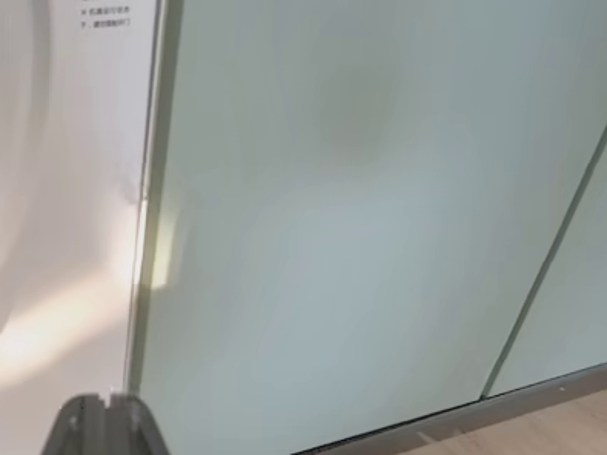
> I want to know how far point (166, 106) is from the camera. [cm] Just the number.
44.0
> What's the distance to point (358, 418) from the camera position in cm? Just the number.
75.0
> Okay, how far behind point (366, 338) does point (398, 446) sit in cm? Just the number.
21.5
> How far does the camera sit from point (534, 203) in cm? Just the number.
70.9
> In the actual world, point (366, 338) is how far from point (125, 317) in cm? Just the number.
24.9
